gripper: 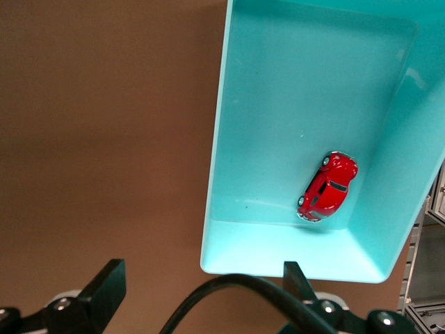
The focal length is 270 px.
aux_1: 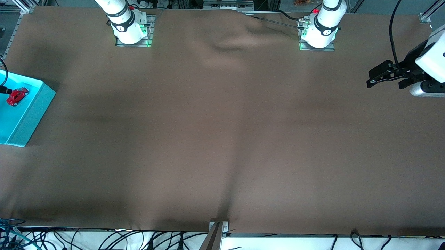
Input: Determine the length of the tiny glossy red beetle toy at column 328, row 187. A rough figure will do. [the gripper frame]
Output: About 11 centimeters.
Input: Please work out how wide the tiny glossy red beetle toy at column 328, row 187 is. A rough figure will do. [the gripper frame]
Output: Roughly 5 centimeters.
